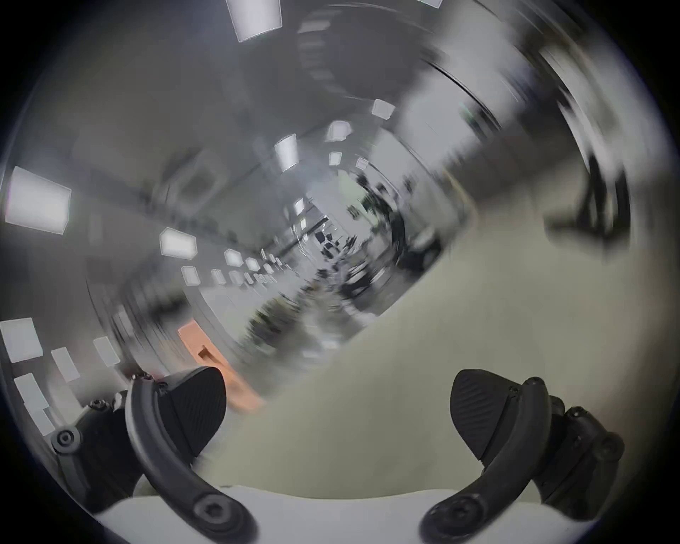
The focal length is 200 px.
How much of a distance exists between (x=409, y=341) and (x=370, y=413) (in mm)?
275

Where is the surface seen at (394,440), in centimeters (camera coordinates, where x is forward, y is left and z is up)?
(30.8, -10.9, -34.1)

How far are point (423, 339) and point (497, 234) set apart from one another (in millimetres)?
553

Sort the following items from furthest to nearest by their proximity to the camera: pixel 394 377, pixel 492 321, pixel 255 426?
pixel 255 426 > pixel 394 377 > pixel 492 321

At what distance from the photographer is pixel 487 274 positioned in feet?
1.816

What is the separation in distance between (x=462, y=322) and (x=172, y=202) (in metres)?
3.732

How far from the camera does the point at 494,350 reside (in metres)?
0.324

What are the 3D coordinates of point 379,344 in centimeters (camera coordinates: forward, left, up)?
(76.0, -15.7, -28.3)

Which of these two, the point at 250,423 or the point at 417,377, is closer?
the point at 417,377

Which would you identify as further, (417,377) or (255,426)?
(255,426)

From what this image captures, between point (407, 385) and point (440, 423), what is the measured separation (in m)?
0.167

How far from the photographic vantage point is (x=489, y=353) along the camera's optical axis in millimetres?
329

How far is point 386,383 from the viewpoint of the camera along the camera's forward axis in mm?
510

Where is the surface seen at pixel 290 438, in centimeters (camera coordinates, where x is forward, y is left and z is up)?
(50.1, 16.3, -54.5)

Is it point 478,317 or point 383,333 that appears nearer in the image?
point 478,317

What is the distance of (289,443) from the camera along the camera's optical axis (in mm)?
478

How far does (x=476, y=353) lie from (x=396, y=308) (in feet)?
1.892

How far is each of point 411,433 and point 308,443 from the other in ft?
1.058

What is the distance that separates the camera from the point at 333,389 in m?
0.671

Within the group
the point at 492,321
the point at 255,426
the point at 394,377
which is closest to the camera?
the point at 492,321

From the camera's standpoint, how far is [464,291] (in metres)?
0.600

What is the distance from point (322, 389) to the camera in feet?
2.387

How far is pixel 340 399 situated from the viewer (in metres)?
0.580
